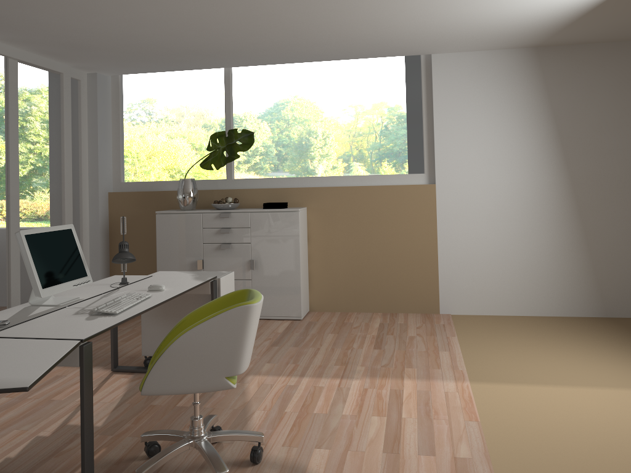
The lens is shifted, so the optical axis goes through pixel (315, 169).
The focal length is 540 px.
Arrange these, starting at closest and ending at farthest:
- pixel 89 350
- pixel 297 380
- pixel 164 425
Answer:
pixel 89 350 → pixel 164 425 → pixel 297 380

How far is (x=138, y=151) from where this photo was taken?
6191 millimetres

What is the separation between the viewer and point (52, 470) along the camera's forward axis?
2.59 meters

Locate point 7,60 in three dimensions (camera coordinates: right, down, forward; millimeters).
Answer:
(-2716, -961, 4786)

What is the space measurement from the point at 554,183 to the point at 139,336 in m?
4.17

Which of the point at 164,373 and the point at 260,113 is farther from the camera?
the point at 260,113

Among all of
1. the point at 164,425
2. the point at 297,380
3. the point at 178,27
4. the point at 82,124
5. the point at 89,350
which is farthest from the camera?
the point at 82,124

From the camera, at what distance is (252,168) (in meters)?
5.94

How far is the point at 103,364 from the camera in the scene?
4.13 m

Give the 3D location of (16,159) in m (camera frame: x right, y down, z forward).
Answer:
(-2.68, -0.09, 4.85)

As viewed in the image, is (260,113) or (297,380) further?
(260,113)

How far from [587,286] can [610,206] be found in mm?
793

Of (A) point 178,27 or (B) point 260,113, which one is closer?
(A) point 178,27

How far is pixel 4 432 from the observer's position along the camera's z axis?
3016mm

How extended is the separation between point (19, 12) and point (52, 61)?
1.53 meters

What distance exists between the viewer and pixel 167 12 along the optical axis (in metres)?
3.99

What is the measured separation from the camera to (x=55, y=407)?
3.34 m

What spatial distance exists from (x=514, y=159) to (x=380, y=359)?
2469 mm

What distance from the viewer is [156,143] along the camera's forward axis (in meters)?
6.15

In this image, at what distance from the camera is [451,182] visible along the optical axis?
5.45 meters

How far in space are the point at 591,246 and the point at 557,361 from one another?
1.67 m

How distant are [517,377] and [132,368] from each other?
2.71 m

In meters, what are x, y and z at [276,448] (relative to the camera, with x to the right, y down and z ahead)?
(-0.20, 1.41, 2.75)
